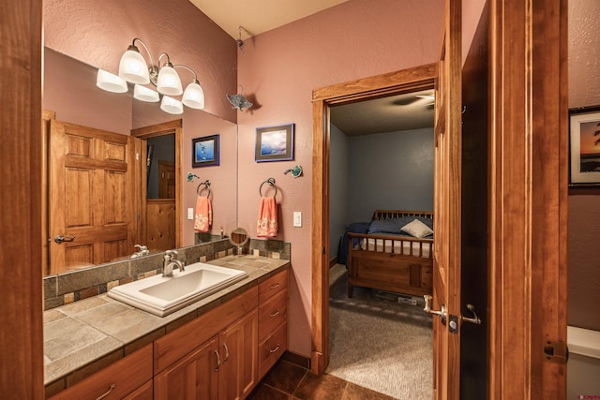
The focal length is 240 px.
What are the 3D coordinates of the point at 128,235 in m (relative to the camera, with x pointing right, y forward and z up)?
(-1.04, 1.43, -0.22)

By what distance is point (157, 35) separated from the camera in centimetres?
155

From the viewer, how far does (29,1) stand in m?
0.35

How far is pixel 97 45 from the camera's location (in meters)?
1.25

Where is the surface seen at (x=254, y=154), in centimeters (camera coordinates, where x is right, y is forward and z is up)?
(-40, 208, 41)

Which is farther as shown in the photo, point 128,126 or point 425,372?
point 425,372

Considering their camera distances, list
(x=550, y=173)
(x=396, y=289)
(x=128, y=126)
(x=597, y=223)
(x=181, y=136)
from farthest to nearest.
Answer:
(x=396, y=289) > (x=181, y=136) > (x=128, y=126) > (x=597, y=223) > (x=550, y=173)

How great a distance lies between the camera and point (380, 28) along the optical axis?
63.5 inches

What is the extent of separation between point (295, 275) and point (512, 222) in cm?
157

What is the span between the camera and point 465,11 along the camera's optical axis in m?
1.15

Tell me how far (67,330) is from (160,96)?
4.56 ft

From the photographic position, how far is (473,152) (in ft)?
3.47

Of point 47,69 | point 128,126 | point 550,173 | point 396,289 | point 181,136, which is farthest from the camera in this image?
point 396,289

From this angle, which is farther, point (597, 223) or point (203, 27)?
point (203, 27)

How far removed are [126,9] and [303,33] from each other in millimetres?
1171

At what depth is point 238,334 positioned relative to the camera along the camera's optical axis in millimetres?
1408

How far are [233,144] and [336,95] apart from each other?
99cm

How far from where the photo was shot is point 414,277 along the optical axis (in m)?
2.73

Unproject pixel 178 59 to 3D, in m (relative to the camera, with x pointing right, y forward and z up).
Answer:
(-0.87, 1.68, 1.00)

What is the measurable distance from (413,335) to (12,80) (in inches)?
115

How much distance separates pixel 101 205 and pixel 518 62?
183 centimetres

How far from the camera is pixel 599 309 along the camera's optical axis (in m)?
0.94

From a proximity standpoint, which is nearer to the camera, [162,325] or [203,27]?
[162,325]
